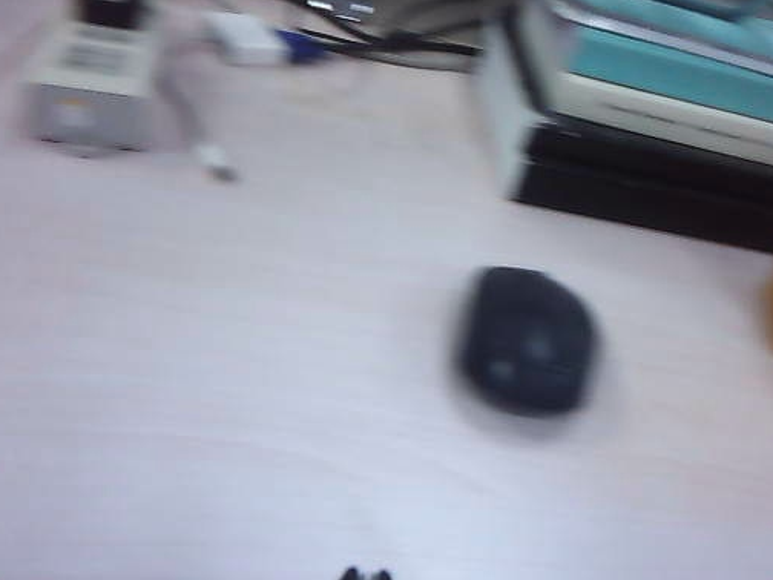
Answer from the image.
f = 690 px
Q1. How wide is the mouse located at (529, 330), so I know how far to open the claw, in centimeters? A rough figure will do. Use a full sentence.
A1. The real-world width of the mouse located at (529, 330) is close to 6 cm.

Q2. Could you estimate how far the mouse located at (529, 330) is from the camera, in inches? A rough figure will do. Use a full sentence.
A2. The distance between the lens and the mouse located at (529, 330) is 11 in.

